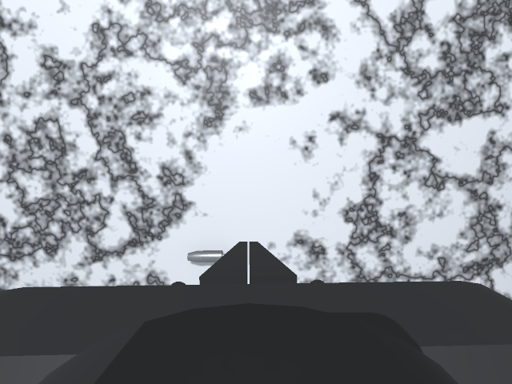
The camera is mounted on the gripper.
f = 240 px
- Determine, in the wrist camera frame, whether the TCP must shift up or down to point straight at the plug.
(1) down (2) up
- (1)
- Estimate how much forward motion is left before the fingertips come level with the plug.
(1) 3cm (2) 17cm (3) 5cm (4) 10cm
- (3)
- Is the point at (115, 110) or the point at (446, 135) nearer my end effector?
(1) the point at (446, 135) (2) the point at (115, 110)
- (2)
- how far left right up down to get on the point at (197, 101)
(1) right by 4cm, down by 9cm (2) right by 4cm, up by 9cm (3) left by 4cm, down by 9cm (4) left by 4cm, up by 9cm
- (4)
